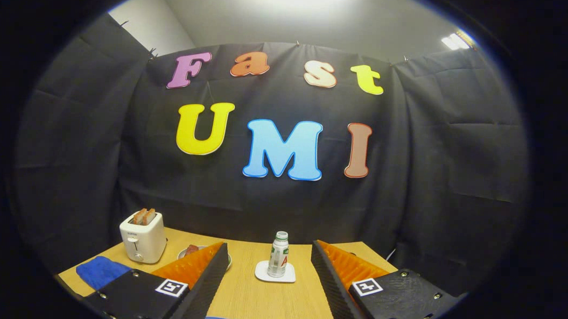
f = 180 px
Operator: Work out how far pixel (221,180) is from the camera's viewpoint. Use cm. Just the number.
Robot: 75.6
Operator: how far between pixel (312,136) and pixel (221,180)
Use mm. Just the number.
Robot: 469
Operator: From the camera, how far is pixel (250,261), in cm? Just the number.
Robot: 56.0
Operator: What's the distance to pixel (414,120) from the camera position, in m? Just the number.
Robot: 0.748
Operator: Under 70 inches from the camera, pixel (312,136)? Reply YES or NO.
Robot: YES
